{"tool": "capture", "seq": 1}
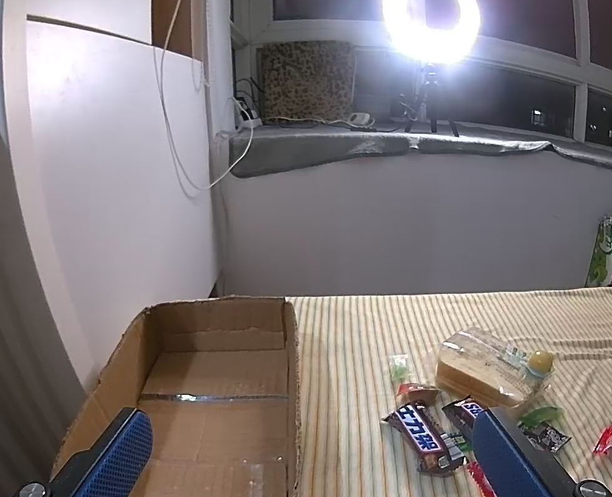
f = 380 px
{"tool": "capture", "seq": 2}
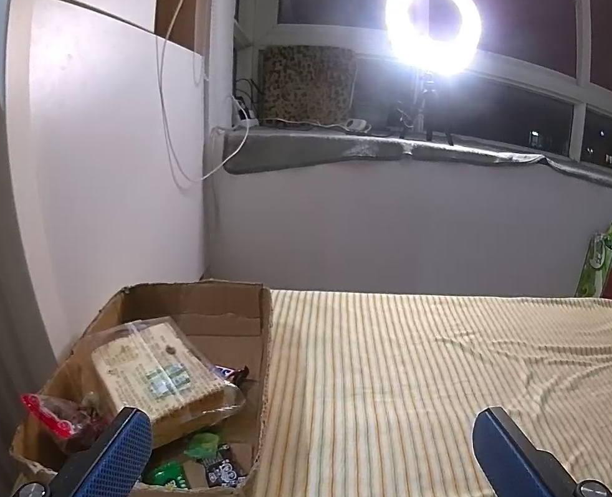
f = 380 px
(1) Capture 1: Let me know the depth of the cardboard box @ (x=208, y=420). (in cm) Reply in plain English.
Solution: Its depth is about 30.9 cm.
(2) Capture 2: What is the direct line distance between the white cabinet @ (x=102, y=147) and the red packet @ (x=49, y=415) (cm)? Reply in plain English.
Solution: I get 31.1 cm.
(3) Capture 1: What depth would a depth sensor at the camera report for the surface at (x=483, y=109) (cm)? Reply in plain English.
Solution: Maybe 151.4 cm.
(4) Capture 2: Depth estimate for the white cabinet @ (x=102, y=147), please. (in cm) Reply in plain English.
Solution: Close to 39.7 cm.
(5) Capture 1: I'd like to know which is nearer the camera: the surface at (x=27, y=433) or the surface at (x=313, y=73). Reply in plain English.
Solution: The surface at (x=27, y=433) sits closer.
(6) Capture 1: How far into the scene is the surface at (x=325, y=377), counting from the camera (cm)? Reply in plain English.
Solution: Its depth is about 37.0 cm.
